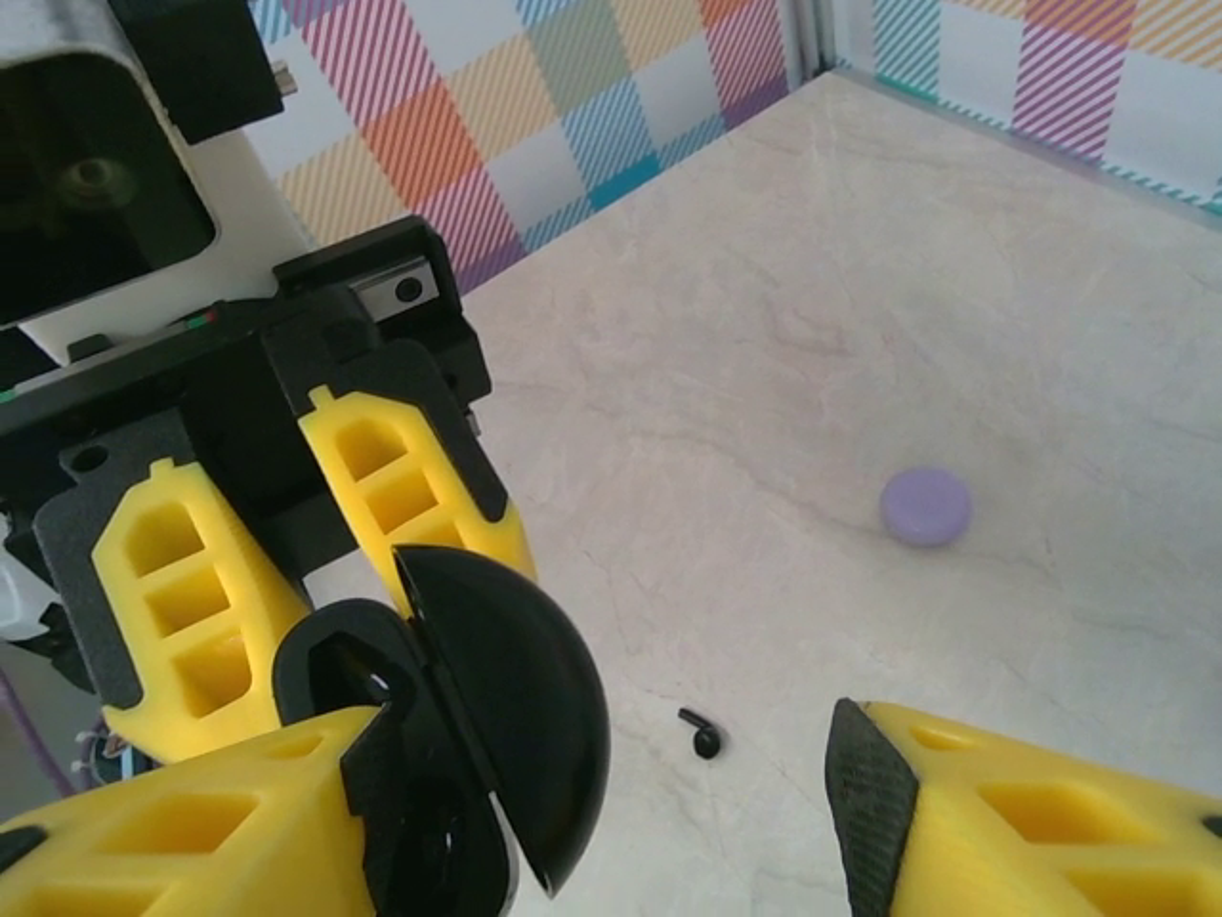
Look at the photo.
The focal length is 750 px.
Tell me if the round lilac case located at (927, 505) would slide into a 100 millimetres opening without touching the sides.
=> yes
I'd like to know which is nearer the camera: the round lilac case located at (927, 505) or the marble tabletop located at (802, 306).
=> It looks like the round lilac case is nearer.
